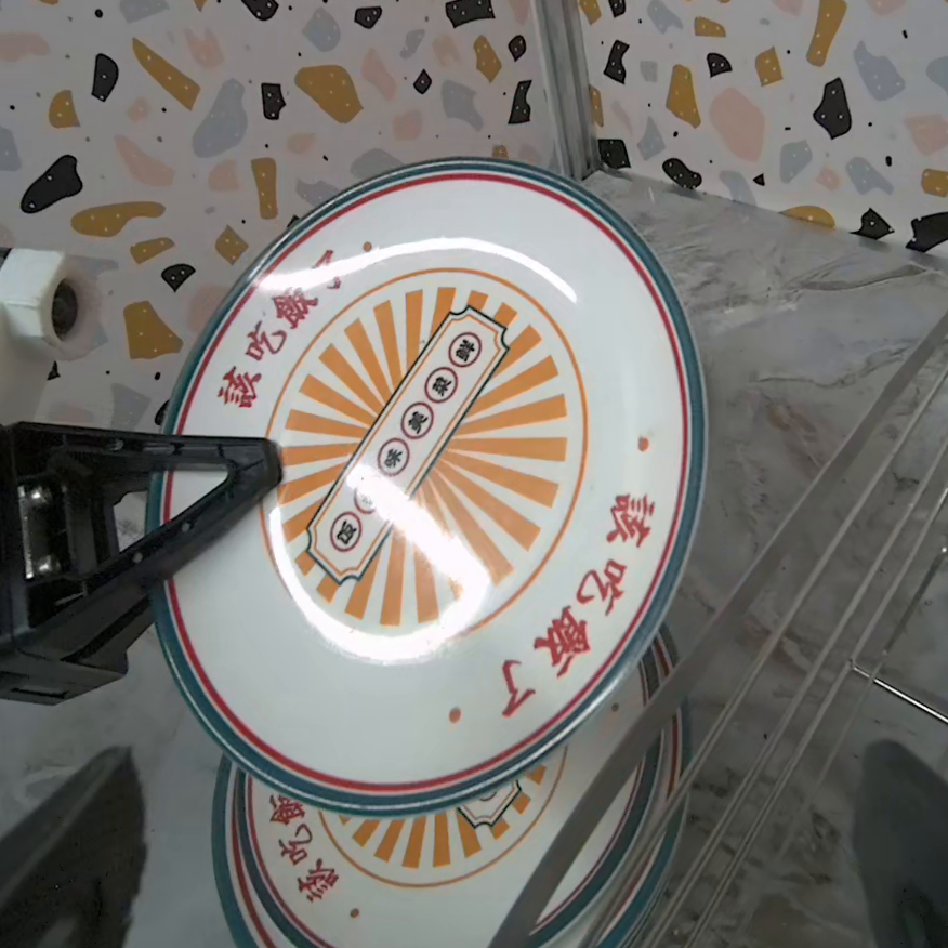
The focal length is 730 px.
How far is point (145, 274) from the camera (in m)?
0.609
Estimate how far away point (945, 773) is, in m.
0.281
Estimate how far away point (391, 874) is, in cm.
26.8
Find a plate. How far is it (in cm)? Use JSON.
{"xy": [448, 343], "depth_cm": 23.3}
